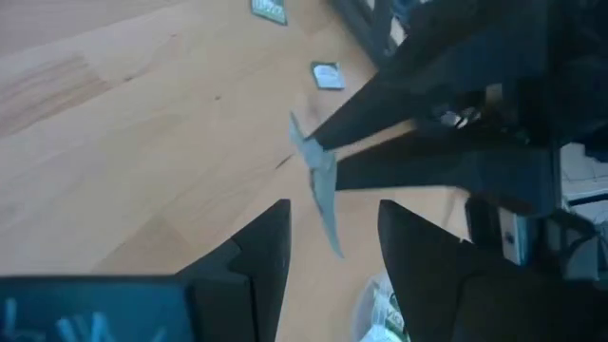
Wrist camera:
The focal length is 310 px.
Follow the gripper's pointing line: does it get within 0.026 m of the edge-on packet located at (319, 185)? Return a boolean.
True
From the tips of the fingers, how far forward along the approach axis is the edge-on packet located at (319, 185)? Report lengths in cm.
0.7 cm.
